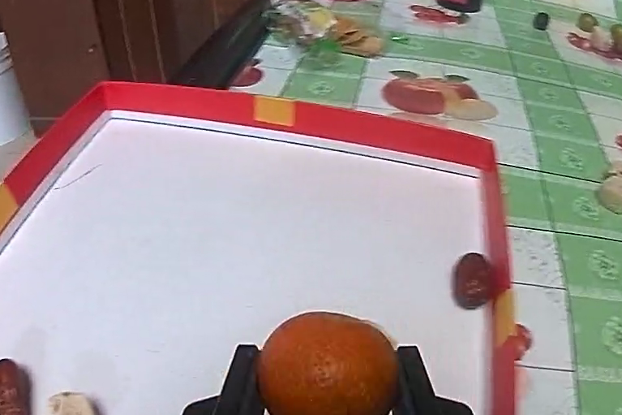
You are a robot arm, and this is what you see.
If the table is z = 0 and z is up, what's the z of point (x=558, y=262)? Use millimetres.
0 millimetres
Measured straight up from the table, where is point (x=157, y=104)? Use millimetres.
27 millimetres
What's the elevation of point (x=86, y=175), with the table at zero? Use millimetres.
15 millimetres
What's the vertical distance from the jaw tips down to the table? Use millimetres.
75 millimetres
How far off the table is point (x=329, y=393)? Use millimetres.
97 millimetres
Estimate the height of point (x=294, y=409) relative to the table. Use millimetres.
94 millimetres
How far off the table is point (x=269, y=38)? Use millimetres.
0 millimetres
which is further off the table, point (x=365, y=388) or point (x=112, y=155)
Point (x=365, y=388)
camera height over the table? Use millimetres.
191 millimetres
